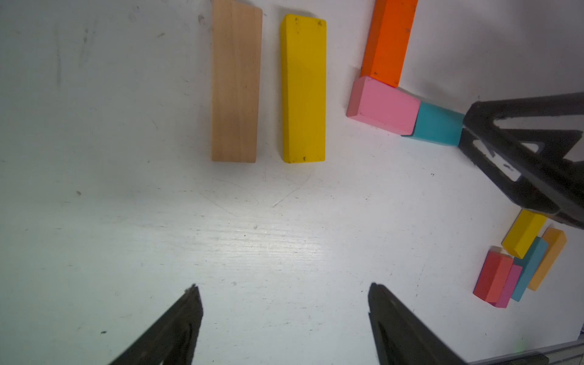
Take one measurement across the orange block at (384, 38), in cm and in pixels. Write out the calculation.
Physical size ≈ 3.0 cm
Edges: (369, 35), (407, 44)
Size in pixels = √((407 − 369)² + (44 − 35)²) = 39 px
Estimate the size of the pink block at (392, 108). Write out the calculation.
Physical size ≈ 5.8 cm
Edges: (351, 94), (416, 117)
Size in pixels = √((416 − 351)² + (117 − 94)²) = 69 px
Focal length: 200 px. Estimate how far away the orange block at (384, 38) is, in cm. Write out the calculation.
Distance = focal length × physical size ÷ size in pixels = 200 × 3.0 ÷ 39 = 15.4 cm
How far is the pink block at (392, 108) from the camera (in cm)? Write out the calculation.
Distance = focal length × physical size ÷ size in pixels = 200 × 5.8 ÷ 69 = 16.8 cm
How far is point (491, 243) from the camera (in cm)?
26.3
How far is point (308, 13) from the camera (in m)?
0.144
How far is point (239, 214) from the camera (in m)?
0.152
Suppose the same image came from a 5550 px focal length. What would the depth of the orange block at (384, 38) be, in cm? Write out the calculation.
Distance = focal length × physical size ÷ size in pixels = 5550 × 3.0 ÷ 39 = 426.9 cm
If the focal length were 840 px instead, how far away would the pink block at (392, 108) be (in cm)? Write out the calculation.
Distance = focal length × physical size ÷ size in pixels = 840 × 5.8 ÷ 69 = 70.6 cm
